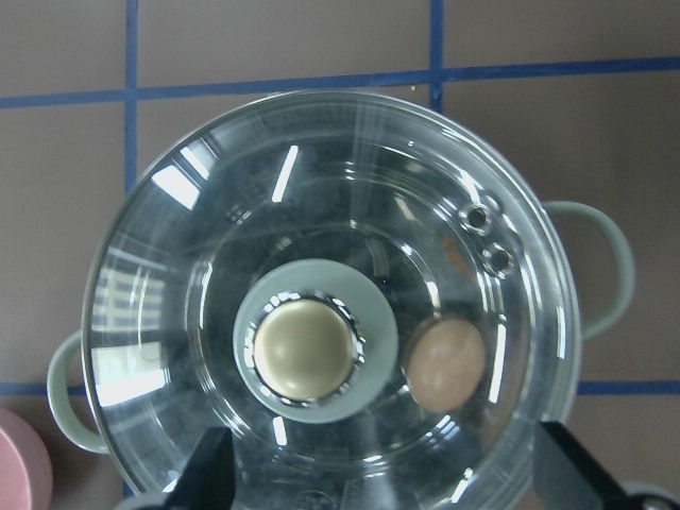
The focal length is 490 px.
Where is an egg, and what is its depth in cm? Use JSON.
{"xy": [447, 360], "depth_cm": 29.2}
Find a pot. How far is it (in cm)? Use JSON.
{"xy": [332, 278], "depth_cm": 21.2}
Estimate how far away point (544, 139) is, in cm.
36.2
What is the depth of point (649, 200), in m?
0.353
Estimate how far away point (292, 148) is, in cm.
27.3
